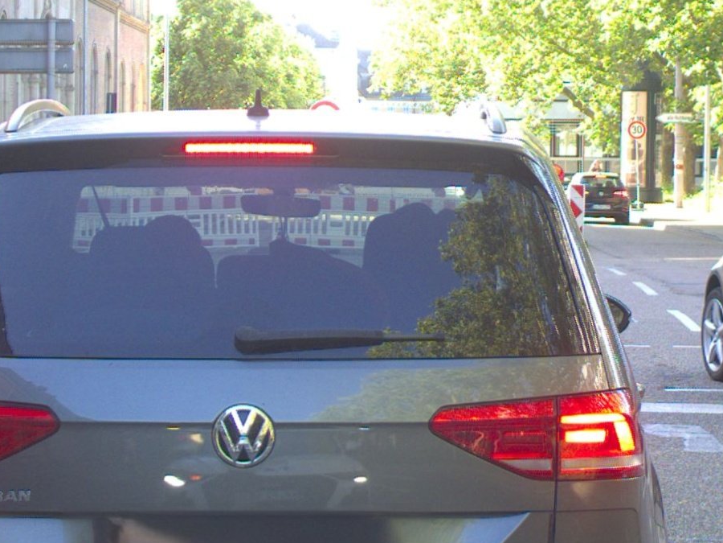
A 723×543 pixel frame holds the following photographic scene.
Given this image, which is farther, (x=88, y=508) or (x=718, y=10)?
(x=718, y=10)

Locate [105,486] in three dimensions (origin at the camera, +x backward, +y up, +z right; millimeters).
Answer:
(-5314, -409, -492)

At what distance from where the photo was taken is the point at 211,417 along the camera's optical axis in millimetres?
5375

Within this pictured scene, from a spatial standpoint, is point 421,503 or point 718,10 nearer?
point 421,503

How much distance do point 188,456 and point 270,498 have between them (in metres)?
0.18

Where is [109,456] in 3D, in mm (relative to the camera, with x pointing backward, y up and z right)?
(-5359, -355, -489)

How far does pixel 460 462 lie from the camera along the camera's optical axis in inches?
211

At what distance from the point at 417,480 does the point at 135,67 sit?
74231mm

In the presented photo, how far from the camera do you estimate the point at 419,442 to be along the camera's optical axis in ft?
17.5

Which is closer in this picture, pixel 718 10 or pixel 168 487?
pixel 168 487

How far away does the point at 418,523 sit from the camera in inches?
211

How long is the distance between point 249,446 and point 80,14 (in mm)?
62166

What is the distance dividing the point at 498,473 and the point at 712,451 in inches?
367

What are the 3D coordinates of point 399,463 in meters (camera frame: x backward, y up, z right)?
(-5.36, -0.37, 0.07)

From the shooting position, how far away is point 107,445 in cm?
534

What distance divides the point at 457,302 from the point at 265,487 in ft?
1.85

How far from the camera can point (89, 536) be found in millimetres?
5385

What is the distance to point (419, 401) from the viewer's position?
210 inches

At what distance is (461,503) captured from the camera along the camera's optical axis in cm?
534

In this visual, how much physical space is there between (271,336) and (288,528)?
0.37 meters

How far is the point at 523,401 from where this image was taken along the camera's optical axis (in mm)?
5373
